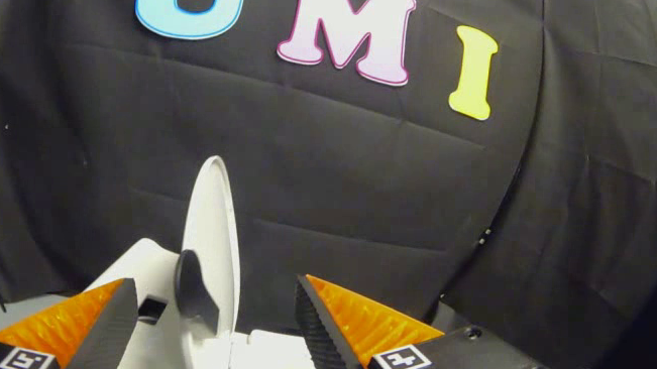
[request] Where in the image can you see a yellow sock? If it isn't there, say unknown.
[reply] unknown
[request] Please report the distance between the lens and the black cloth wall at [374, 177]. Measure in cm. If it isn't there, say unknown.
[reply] 96.0 cm
